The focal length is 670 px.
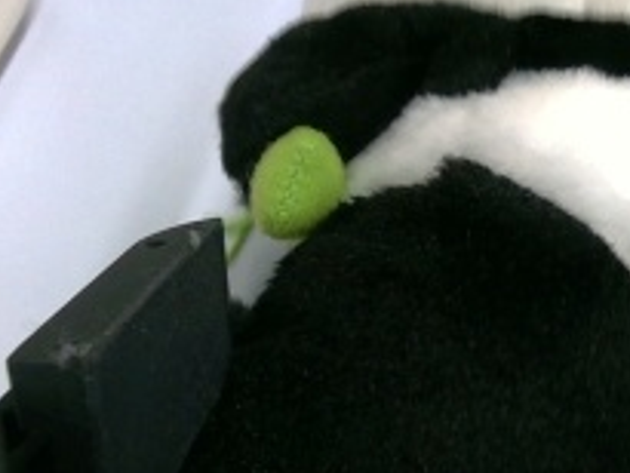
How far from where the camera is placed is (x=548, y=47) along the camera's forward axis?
5.17 inches

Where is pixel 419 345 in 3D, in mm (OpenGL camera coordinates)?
(17, -18, -110)

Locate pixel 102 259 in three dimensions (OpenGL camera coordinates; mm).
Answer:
(-70, -7, -240)

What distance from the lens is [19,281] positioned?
239 mm

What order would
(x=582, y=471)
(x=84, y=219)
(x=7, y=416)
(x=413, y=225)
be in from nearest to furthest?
1. (x=7, y=416)
2. (x=582, y=471)
3. (x=413, y=225)
4. (x=84, y=219)

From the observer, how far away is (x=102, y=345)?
0.229 ft

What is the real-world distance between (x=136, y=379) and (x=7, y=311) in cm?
17.7

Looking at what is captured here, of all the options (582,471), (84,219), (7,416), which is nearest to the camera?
(7,416)

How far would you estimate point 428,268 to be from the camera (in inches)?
4.55

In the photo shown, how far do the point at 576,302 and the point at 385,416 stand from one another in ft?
0.120

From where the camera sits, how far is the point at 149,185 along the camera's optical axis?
251 millimetres

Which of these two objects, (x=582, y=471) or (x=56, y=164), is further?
(x=56, y=164)

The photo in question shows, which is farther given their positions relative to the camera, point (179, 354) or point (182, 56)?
point (182, 56)

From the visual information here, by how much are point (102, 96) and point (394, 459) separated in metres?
0.211

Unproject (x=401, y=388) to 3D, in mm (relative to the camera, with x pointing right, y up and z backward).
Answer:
(14, -24, -107)

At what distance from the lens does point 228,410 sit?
0.308ft

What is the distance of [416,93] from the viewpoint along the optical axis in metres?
0.135

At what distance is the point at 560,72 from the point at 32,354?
10.6 centimetres

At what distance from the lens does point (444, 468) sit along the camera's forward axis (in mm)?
100

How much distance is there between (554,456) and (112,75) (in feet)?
0.749

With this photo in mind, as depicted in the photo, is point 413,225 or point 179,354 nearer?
point 179,354

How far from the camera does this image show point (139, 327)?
76 mm

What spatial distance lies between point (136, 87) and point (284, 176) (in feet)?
0.554
